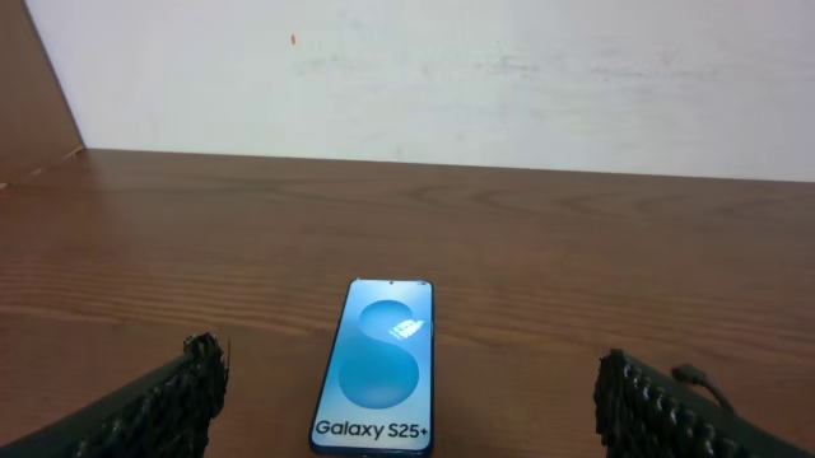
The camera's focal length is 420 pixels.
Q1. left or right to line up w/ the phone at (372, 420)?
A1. Left

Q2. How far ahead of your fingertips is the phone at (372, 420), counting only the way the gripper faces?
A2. 107 mm

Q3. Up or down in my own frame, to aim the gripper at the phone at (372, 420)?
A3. Down

